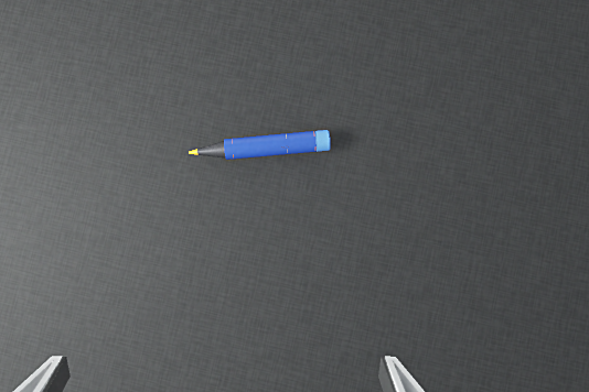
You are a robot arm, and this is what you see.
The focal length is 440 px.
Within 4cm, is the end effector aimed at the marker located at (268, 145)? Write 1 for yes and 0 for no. 1
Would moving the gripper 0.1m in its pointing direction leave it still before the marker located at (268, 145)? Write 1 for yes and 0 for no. 1
